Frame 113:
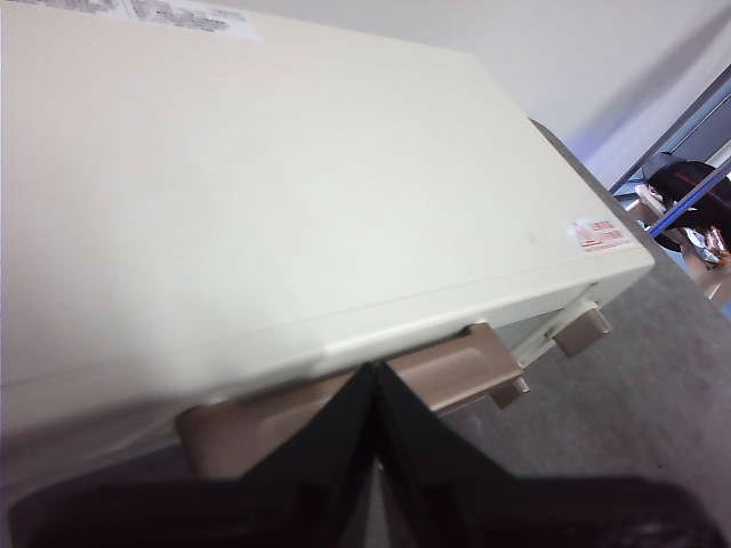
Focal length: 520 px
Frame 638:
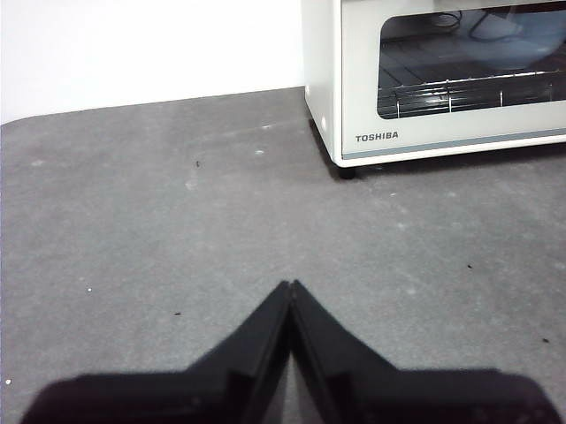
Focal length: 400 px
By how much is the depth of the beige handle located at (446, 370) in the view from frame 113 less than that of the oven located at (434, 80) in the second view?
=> 16.5cm
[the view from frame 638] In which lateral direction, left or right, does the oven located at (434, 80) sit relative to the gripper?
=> Right
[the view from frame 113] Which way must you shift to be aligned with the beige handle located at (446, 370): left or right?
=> Right
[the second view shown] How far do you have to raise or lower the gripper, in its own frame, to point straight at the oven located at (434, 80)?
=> 5.5cm up
